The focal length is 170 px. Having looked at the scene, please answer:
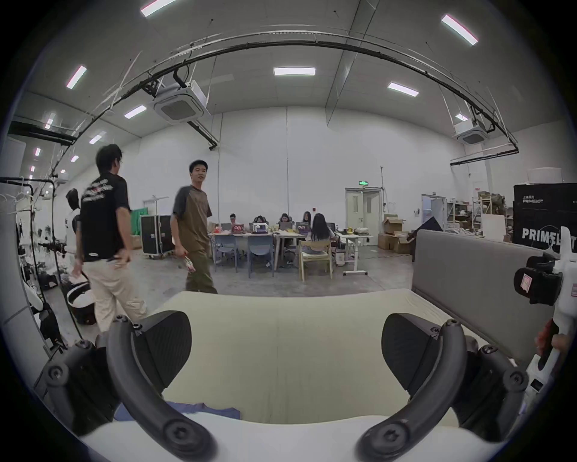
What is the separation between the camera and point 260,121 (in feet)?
18.877

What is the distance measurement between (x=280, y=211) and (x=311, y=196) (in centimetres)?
123.4

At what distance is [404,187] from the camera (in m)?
5.903

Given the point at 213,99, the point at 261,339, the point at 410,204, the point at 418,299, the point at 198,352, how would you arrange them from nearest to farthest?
the point at 198,352
the point at 261,339
the point at 418,299
the point at 213,99
the point at 410,204

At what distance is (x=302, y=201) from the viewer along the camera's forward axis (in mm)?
6007

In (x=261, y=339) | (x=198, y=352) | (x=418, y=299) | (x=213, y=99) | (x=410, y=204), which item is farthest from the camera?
(x=410, y=204)

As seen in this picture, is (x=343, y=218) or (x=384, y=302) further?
(x=343, y=218)

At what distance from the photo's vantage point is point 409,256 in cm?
424.5

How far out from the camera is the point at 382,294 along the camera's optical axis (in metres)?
1.200

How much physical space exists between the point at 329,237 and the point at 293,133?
485.1 centimetres

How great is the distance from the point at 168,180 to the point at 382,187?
28.788 feet

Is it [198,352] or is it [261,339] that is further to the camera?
[261,339]

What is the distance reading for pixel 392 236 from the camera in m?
5.024

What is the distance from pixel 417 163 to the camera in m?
5.757

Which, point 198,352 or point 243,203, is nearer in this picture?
point 198,352

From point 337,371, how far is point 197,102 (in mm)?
4033

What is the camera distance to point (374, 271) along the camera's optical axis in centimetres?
326.8

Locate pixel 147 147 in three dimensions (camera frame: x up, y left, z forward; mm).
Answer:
(4116, 6872, 5769)

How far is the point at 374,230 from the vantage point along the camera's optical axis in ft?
20.581

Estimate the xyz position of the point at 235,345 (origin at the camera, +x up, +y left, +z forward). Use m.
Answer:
(-0.569, 0.270, 0.709)

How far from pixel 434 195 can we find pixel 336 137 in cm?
524.2

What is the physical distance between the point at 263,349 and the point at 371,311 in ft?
2.411

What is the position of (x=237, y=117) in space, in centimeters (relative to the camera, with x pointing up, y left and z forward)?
(462.4, 207.8, 573.3)
